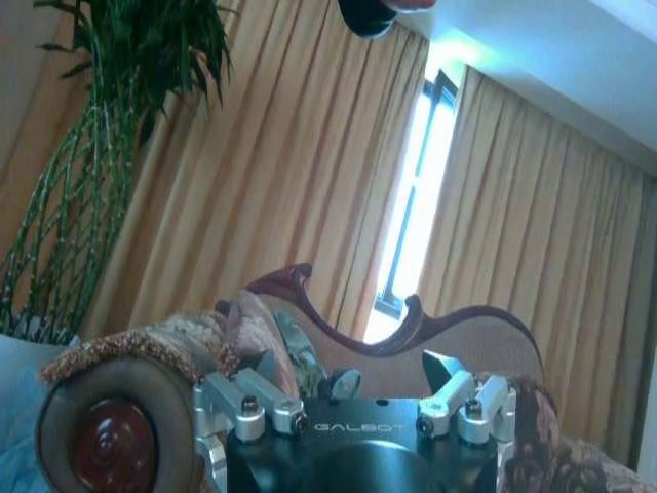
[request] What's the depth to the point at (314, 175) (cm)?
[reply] 217.5 cm.
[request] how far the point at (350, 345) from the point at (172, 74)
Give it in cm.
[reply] I'd say 120.1 cm.
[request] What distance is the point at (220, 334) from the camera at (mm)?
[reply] Somewhere near 1121 mm.
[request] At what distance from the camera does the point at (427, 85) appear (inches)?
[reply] Roughly 99.0 in from the viewpoint.
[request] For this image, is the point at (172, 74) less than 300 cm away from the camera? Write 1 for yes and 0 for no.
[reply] 1
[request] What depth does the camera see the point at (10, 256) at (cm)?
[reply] 121.9 cm.
